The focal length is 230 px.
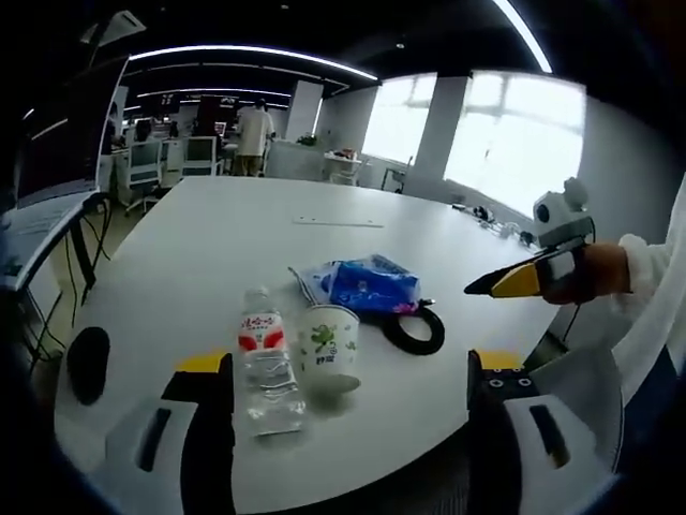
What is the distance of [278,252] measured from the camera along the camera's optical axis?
0.44 m

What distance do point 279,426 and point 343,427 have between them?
0.06m

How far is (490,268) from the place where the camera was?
0.64 m

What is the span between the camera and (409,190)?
3.42 meters

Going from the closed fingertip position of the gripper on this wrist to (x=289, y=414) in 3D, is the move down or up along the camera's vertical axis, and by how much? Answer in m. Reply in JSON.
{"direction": "down", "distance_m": 0.088}

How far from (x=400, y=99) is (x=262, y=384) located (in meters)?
4.62

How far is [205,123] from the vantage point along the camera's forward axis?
6.600ft

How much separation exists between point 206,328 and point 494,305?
561 millimetres

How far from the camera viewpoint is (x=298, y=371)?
0.22 m

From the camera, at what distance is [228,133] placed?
2638 mm

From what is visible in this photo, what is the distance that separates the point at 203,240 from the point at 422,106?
3.90 meters

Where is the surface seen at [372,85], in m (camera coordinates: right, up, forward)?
(0.504, 3.835, 4.075)

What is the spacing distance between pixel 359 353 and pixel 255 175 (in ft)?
9.42

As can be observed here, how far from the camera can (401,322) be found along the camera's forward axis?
334mm

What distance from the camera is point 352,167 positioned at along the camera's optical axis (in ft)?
11.15

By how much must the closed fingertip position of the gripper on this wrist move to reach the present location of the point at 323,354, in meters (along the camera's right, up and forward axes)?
(-0.022, -0.042, 0.069)

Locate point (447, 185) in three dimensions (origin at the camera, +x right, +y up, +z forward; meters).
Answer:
(1.326, 0.946, 2.787)

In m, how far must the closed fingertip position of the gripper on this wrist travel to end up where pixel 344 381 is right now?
0.09

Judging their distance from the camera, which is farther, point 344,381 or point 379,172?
point 379,172

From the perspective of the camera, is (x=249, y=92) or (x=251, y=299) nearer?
(x=251, y=299)

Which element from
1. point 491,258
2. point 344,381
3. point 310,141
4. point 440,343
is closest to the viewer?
point 344,381

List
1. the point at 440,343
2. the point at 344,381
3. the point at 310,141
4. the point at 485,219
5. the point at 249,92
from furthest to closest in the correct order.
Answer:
the point at 249,92 → the point at 310,141 → the point at 485,219 → the point at 440,343 → the point at 344,381

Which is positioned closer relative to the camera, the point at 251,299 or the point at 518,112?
the point at 251,299

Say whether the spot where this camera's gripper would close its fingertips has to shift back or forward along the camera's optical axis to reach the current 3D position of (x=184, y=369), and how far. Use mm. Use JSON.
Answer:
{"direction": "back", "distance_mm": 55}

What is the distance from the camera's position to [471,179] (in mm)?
2492

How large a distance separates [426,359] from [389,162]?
4.05 metres

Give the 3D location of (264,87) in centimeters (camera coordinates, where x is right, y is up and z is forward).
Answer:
(-231.1, 448.1, 453.0)
